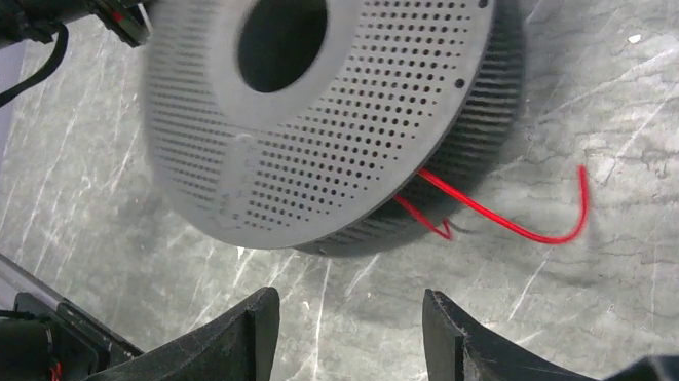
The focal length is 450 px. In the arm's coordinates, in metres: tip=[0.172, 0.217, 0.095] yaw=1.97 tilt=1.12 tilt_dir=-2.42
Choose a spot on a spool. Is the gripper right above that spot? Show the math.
Spool: pixel (297, 127)
Where the gripper would land: (455, 304)
Gap right in the picture ≈ -0.042 m
Gap up in the picture ≈ 0.076 m
Picture right, in the arm's axes = (cos(yaw), sin(yaw)) = (cos(1.97), sin(1.97)) = (-0.389, 0.921)
Picture up, in the arm's axes = (-sin(yaw), cos(yaw)) = (-0.921, -0.389)
Move = gap right * picture right + gap up * picture up = -0.042 * (-0.389, 0.921) + 0.076 * (-0.921, -0.389) = (-0.054, -0.068) m
New position = tip + move = (0.172, 0.217) + (-0.054, -0.068) = (0.118, 0.149) m
Length of the move = sqrt((-0.054)^2 + (-0.068)^2) = 0.087 m
Lined up (within 0.02 m)? 0.087 >= 0.02, so no
